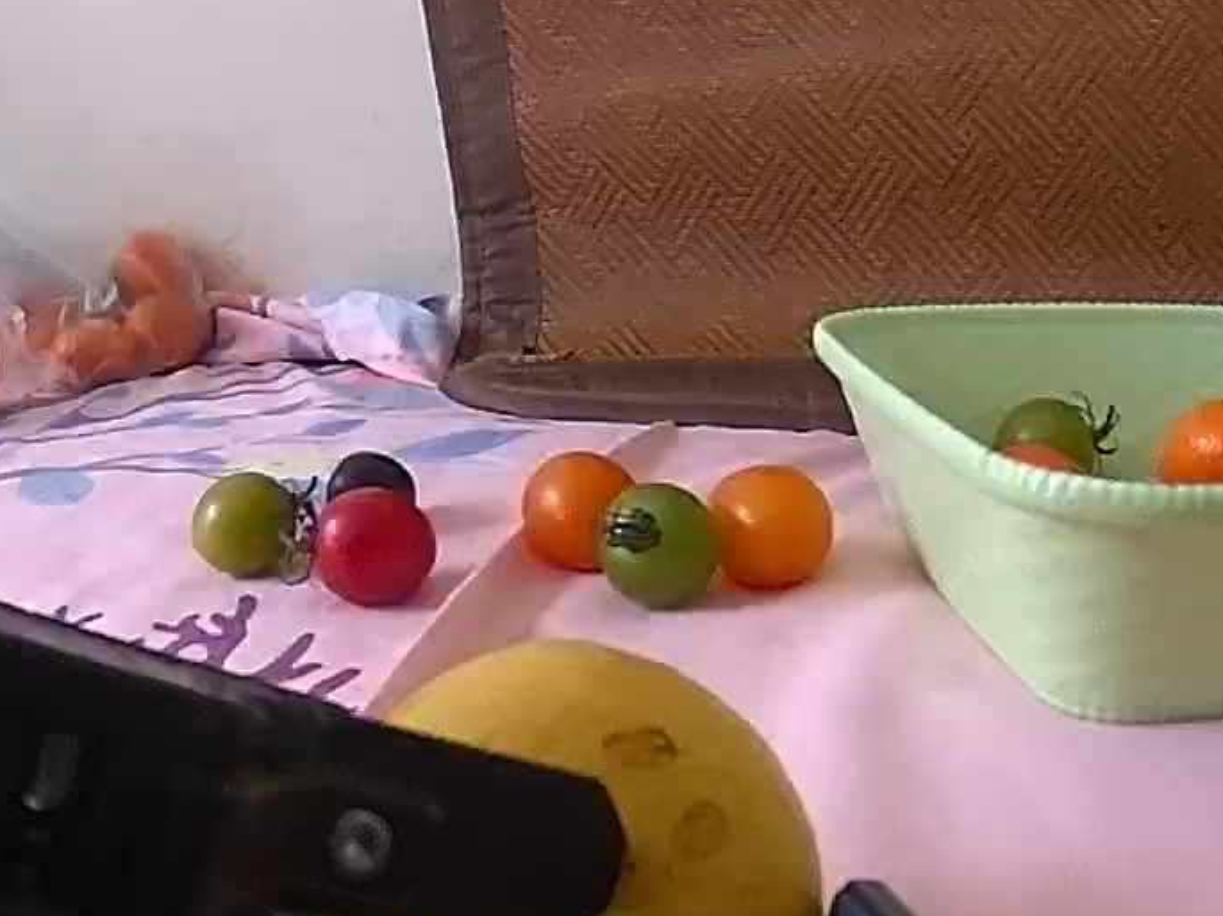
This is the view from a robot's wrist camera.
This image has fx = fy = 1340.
If the goal is to get the red tomato at (370, 540) nearer the photo's vertical midline, should I tap its right or left side?
Options: left | right
left
Which side should I shove the red tomato at (370, 540) from, right or left, so it slides out of the frame across the more distant side edge?
Options: right | left
left
Pulling the basket at (1123, 597) toward the side edge of the photo it's farthest from: left or right?
Options: right | left
left
